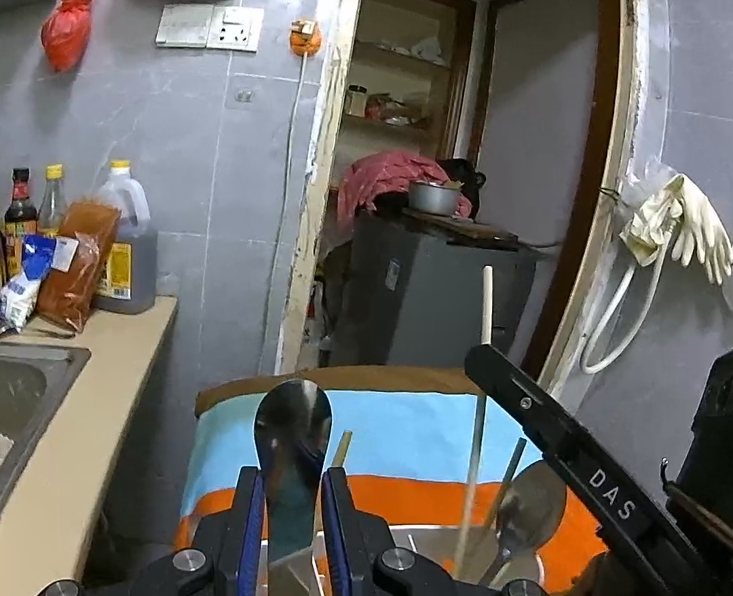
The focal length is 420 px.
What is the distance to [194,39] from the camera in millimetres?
566

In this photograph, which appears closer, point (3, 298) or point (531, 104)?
point (3, 298)

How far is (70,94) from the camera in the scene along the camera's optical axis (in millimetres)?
536

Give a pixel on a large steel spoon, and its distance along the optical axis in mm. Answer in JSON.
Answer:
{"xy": [292, 445], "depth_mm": 111}

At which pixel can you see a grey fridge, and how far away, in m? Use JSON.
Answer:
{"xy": [434, 289], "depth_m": 1.264}

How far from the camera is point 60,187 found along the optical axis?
579 millimetres

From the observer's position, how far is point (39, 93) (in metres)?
0.513

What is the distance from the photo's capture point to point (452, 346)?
1.368 m

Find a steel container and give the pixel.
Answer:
(522, 571)

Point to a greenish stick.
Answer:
(509,472)

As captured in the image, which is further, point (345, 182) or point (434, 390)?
point (345, 182)

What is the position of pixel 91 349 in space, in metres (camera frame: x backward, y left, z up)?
(-0.485, 0.376, -0.059)

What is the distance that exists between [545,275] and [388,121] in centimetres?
110.7

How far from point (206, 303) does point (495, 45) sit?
184.6cm

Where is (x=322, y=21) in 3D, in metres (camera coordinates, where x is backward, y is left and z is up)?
(-0.622, 0.050, 0.495)

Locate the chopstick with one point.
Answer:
(472, 479)

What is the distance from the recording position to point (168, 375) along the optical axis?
0.761m

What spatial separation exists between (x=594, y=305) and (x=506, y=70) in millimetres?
1229

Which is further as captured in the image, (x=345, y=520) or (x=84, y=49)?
(x=84, y=49)

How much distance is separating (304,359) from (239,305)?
110.3 centimetres

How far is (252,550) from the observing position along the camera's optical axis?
0.074 m

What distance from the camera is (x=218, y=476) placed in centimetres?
33.9
